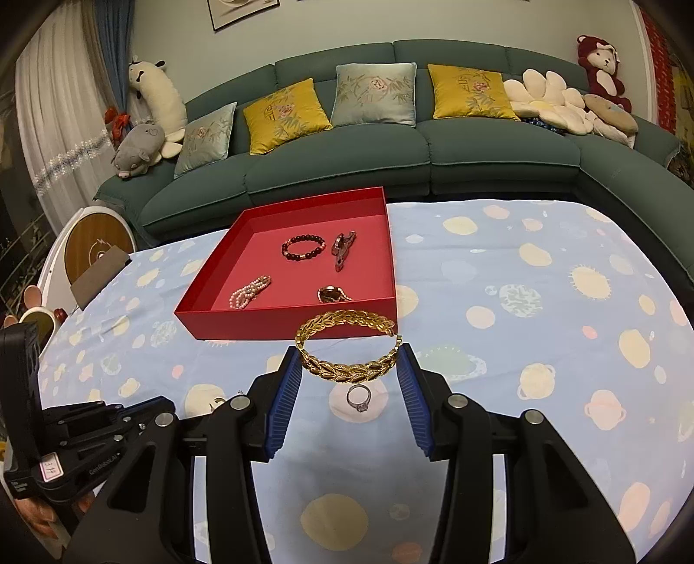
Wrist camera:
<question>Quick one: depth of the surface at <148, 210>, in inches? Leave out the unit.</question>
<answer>41.6</answer>
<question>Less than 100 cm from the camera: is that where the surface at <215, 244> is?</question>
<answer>Yes</answer>
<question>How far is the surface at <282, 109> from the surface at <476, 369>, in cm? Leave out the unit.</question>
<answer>137.0</answer>
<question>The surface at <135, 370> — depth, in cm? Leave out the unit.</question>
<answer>25.8</answer>
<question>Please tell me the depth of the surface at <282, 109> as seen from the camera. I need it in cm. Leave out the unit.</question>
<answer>110.4</answer>
